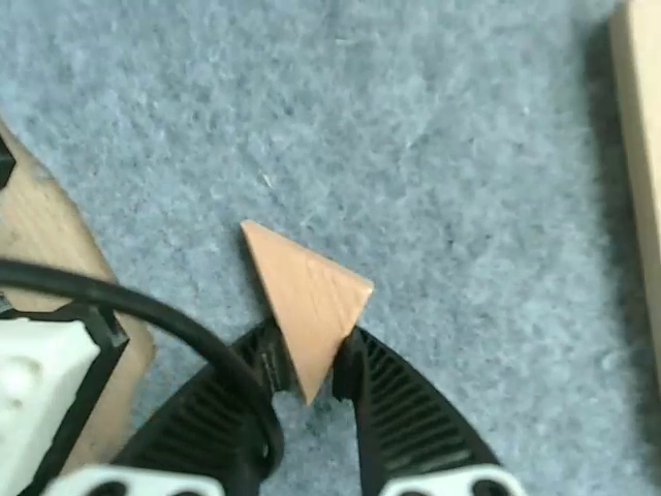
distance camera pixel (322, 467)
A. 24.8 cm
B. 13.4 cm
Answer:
B.
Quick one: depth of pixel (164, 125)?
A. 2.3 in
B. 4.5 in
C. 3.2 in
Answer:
B.
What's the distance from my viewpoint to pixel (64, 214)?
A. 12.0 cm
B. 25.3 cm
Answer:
A.
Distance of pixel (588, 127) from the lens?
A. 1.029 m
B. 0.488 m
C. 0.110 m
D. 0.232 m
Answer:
C.
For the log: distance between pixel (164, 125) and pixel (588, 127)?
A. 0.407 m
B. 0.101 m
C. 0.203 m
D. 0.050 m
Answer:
B.
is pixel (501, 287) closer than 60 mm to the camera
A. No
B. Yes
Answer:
A.
